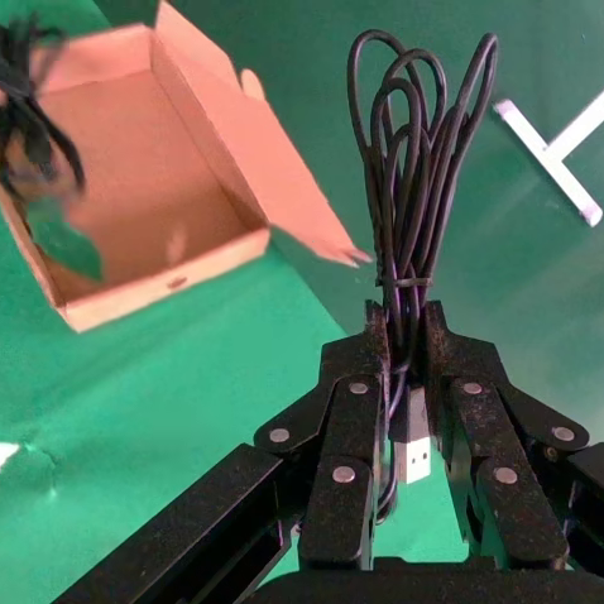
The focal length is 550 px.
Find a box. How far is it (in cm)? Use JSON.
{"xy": [200, 177], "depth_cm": 54.4}
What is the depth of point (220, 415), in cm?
47.3
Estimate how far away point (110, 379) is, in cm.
45.3
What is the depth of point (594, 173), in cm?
180.3
